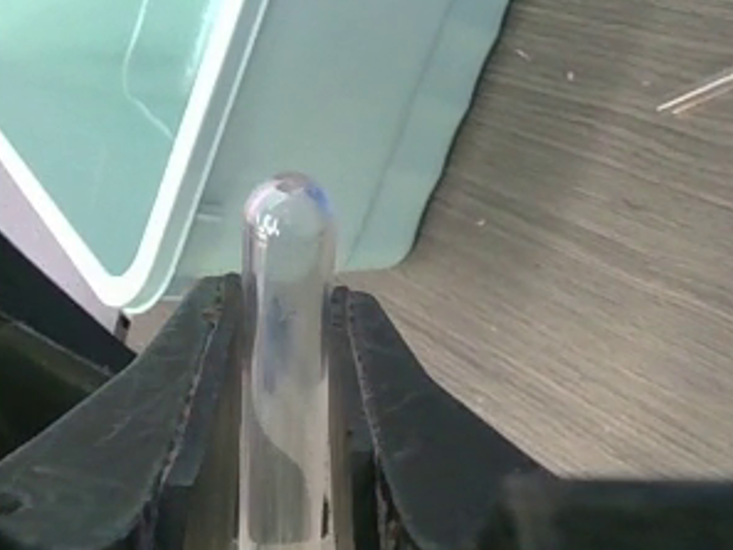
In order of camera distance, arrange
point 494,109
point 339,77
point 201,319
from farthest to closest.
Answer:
point 494,109, point 339,77, point 201,319

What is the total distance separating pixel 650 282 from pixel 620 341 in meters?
0.03

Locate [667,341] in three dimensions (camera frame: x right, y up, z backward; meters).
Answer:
(0.105, -0.023, -0.385)

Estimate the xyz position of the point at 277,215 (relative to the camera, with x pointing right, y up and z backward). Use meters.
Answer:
(-0.011, 0.007, -0.132)

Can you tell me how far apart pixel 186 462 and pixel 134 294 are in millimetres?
308

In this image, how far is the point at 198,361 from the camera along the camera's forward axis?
112 mm

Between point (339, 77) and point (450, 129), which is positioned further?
point (450, 129)

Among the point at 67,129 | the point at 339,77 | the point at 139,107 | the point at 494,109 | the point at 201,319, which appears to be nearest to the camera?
the point at 201,319

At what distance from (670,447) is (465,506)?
1.057ft

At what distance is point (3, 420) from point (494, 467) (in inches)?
5.00

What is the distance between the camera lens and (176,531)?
0.243 ft

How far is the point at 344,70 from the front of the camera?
1.313 feet

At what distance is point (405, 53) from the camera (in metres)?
0.42

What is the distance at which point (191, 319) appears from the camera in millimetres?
127

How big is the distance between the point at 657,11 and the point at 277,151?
15.0cm

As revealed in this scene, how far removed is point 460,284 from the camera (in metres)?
0.47

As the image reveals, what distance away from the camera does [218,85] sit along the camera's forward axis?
1.182 ft

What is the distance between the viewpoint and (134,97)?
2.020ft

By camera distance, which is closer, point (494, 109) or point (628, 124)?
point (628, 124)

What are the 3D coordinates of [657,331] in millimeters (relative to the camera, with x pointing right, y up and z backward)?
(103, -19, -388)

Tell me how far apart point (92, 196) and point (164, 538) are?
0.42m

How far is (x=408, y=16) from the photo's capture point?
1.339ft
